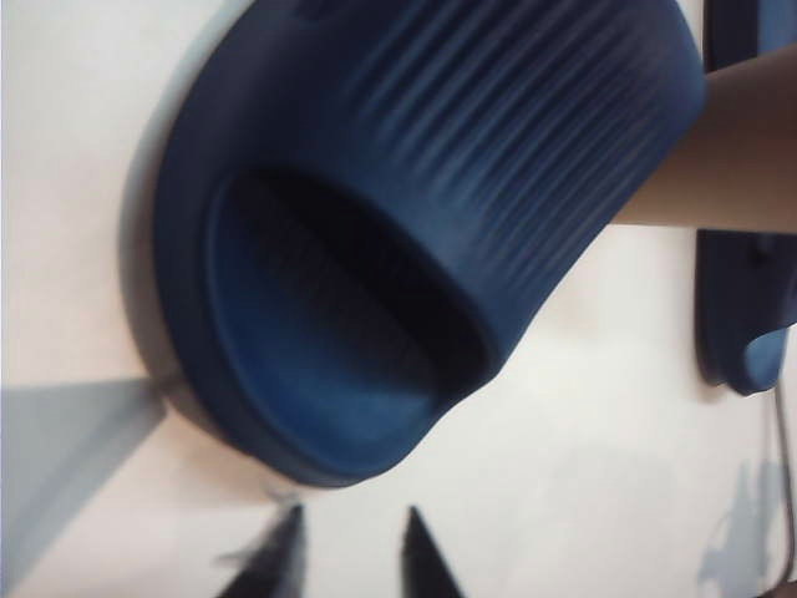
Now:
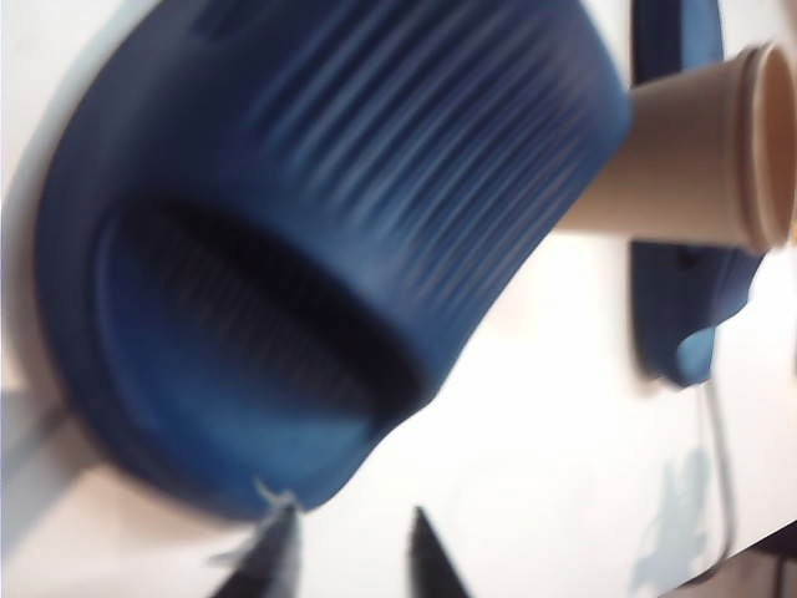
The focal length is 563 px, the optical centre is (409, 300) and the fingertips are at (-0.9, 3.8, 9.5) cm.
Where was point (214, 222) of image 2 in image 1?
[309, 191]
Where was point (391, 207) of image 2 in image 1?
[470, 176]
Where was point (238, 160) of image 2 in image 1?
[335, 130]
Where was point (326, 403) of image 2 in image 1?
[394, 373]
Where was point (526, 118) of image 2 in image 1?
[604, 89]
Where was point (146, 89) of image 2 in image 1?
[252, 71]
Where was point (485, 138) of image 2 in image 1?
[563, 109]
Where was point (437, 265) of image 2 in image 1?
[510, 236]
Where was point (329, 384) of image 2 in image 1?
[398, 355]
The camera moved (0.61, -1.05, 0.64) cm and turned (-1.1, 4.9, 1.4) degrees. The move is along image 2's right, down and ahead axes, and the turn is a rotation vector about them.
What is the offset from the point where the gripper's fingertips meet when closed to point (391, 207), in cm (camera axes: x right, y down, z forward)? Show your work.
In image 1: (470, 176)
Lens distortion: small
Corrected for the turn = (470, 176) rotated by (1.1, -4.9, -1.4) degrees = (419, 164)
Shift in y = 164 − 207 = -43 px
Pixels from centre = 164 − 300 = -136 px
Depth = (focal length × move down − pixels from centre × move ahead) / shift = (563 × (-1.05) − (-136) × 0.64) / (-43) = (-591.15 − (-87.04)) / (-43) = -504.11 / (-43) = 11.7 cm
Right of the camera = (x − centre x) × depth / focal length = (391 − 409) × 11.7 / 563 = -0.4 cm
Down from the camera = (y − centre y) × depth / focal length = (207 − 300) × 11.7 / 563 = -1.9 cm
From the fingertips = (right, down, depth) − fingertips = (-0.4, -1.9, 11.7) − (-0.9, 3.8, 9.5) = (0.5, -5.7, 2.2) cm
Would the fingertips close on that exact spot? no
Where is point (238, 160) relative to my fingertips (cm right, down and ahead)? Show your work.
In image 1: (335, 130)
Lens distortion: small
Corrected for the turn = (335, 130) rotated by (1.1, -4.9, -1.4) degrees = (280, 118)
Shift in x = 280 − 238 = 42 px
Pixels from centre = 280 − 409 = -129 px
Depth = (focal length × move right − pixels from centre × move ahead) / shift = (563 × 0.61 − (-129) × 0.64) / 42 = (343.43 − (-82.56)) / 42 = 425.99 / 42 = 10.1 cm
Right of the camera = (x − centre x) × depth / focal length = (238 − 409) × 10.1 / 563 = -3.1 cm
Down from the camera = (y − centre y) × depth / focal length = (160 − 300) × 10.1 / 563 = -2.5 cm
From the fingertips = (right, down, depth) − fingertips = (-3.1, -2.5, 10.1) − (-0.9, 3.8, 9.5) = (-2.2, -6.3, 0.6) cm
Would the fingertips close on that exact spot? no
